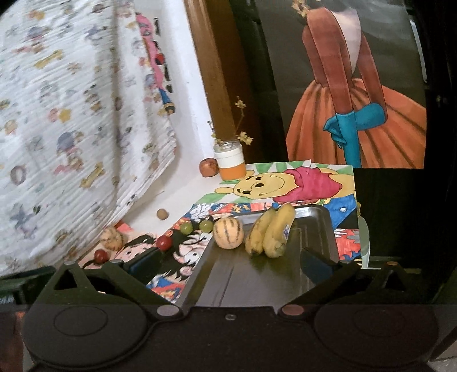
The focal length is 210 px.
Prompt: In a camera frame with z pointing forward, is the z-offset from the striped melon to the orange-and-white jar negative or positive?
[1] positive [2] negative
Response: 1

Prompt: A horizontal line sweeps up the photo from the bottom edge. Which of the orange-and-white jar or the yellow banana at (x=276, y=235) does it touch first?
[1] the orange-and-white jar [2] the yellow banana
Response: 2

Prompt: Pulled directly away from the camera, would the striped melon lead the way ahead of the orange-and-white jar?
[1] no [2] yes
Response: 1

